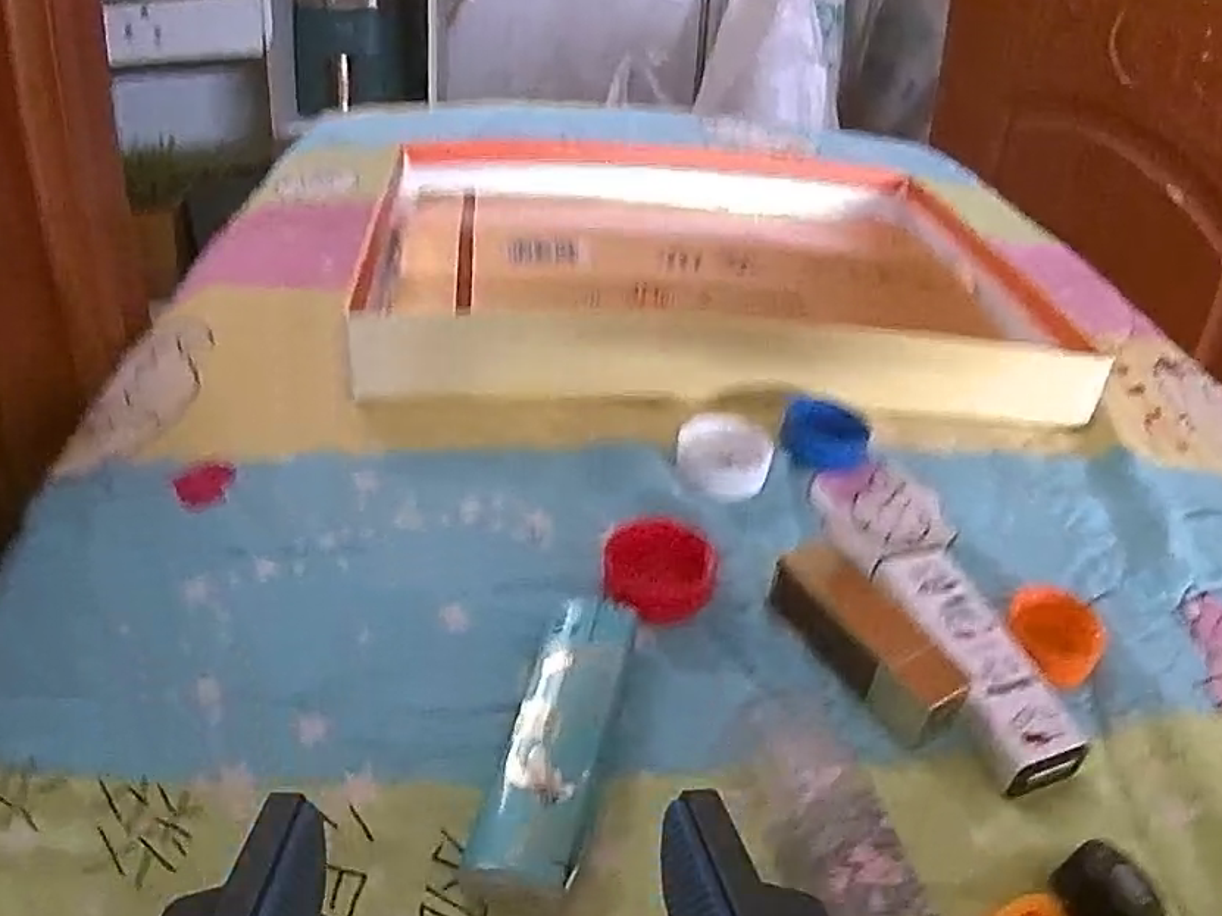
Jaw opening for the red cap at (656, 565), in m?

Around 0.031 m, I'd say.

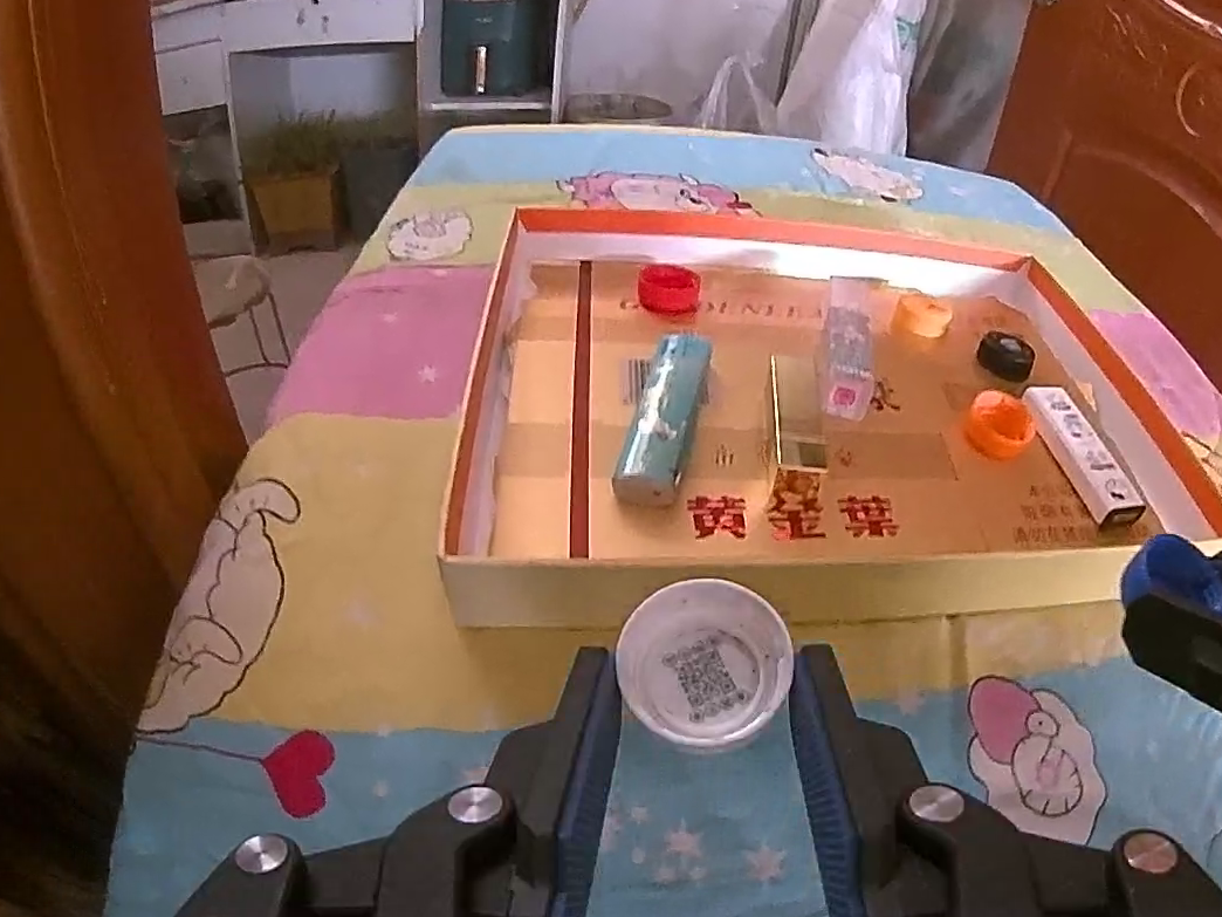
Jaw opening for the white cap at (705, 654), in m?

Around 0.030 m, I'd say.

